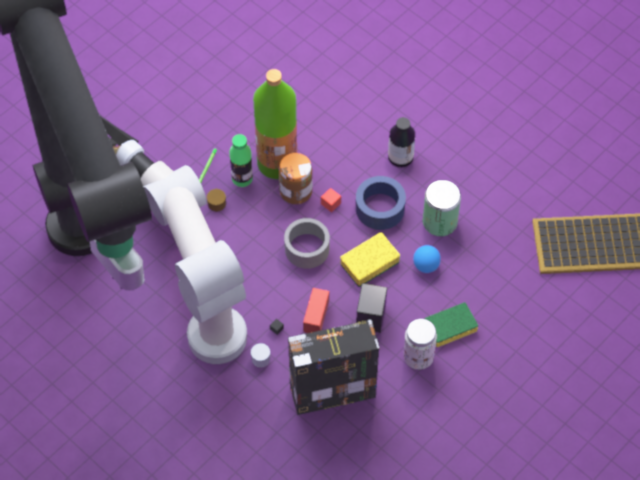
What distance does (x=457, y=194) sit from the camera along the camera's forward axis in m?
3.33

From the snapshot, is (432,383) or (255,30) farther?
(255,30)

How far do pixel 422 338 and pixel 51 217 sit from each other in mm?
832

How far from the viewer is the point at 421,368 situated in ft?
10.62

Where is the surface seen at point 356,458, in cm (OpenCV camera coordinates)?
(7.1, 42.4, 314.6)

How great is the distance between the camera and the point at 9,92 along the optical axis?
3.60 meters

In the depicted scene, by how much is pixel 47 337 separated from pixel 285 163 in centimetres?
60.7

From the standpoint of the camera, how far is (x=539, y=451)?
315.4cm

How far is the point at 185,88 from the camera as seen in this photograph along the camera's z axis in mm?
3609

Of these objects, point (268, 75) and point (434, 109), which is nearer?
point (268, 75)

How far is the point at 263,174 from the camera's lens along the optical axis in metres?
3.49

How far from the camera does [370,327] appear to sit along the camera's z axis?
3055 mm

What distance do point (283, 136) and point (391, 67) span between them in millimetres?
411

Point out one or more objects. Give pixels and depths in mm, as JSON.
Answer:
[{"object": "jar", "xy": [419, 344], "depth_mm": 3155}, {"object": "block", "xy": [372, 305], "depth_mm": 3238}]

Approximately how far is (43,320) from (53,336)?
0.144 ft

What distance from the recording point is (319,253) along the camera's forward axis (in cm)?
333.1

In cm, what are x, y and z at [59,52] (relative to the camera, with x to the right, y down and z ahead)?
(-43.7, -31.5, 271.9)

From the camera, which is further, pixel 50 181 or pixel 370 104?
pixel 370 104
